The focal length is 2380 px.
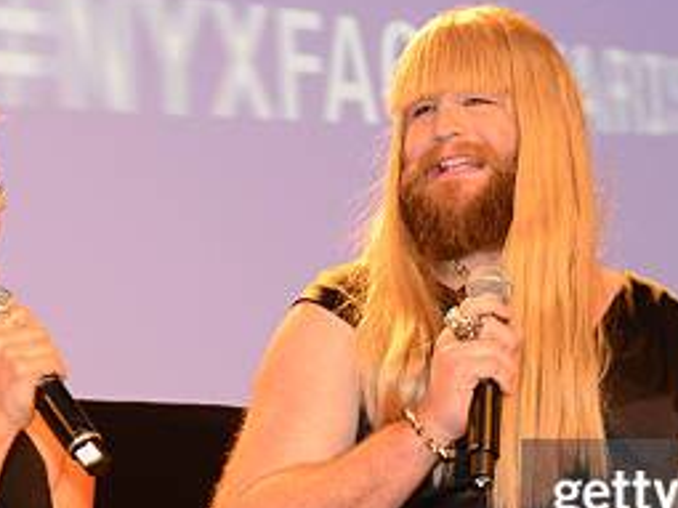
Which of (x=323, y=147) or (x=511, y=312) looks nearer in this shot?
(x=511, y=312)

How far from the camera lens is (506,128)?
8.29 ft

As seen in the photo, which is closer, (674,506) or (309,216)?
(674,506)

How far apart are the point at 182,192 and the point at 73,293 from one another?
0.29 m

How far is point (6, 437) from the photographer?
2.36 metres

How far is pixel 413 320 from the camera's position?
2.43m

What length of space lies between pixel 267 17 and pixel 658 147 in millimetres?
845

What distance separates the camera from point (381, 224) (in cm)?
254

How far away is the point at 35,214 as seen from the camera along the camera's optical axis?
4464mm

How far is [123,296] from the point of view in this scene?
4.52 metres

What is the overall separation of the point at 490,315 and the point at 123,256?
2.30 metres

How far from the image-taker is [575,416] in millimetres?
2399

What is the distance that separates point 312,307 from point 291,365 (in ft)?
0.25

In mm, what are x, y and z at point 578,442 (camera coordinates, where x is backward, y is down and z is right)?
(-2386, 190, 241)

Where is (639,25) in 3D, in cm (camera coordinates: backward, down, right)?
(-487, -47, 62)

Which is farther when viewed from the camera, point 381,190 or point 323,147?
point 323,147

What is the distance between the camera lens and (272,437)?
2.39m

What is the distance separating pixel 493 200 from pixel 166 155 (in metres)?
2.14

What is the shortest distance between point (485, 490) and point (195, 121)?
232cm

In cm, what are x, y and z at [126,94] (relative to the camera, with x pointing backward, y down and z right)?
(-451, -30, -40)

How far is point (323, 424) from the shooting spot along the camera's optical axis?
2.39 metres
